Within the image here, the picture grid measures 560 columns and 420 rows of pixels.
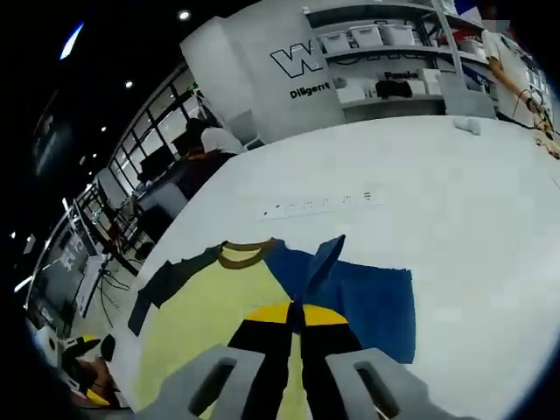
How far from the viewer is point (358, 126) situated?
27.08 inches

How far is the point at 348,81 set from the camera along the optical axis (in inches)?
57.89

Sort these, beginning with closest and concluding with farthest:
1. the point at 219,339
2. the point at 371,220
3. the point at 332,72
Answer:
the point at 219,339 → the point at 371,220 → the point at 332,72

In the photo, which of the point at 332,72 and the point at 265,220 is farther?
the point at 332,72

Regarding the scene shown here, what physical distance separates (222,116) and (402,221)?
2.451 metres

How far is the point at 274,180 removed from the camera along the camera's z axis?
1.802ft

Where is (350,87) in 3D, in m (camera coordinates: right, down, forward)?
(0.578, -1.279, 1.378)

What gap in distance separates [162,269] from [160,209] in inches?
84.69

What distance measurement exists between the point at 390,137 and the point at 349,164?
8.94 inches

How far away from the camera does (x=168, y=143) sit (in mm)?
3129

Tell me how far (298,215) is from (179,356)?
0.362 m

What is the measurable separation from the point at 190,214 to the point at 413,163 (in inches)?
28.91

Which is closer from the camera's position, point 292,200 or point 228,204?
point 292,200

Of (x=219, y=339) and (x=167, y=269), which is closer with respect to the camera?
(x=219, y=339)

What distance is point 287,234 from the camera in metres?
0.349

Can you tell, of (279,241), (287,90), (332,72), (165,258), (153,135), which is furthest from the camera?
(153,135)

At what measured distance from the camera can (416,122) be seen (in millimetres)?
559

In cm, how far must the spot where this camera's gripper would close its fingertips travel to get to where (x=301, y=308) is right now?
2.6

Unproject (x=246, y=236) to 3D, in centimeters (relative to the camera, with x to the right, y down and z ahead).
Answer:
(-9.6, 3.8, 39.0)

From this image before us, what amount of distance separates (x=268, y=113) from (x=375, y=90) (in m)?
1.441

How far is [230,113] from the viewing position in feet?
6.524

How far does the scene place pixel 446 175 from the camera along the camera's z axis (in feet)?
0.965

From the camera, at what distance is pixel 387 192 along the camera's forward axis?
33.0 centimetres

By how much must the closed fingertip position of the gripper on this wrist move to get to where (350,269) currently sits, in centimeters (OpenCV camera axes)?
(7.2, 1.5, 11.4)

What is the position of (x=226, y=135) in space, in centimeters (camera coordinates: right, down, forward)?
(-71.1, -93.0, 179.9)

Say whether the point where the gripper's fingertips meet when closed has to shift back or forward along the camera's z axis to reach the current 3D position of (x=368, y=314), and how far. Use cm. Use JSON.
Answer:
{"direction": "forward", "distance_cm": 5.4}

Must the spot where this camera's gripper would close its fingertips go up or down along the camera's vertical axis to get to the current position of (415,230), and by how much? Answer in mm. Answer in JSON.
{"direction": "up", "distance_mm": 38}
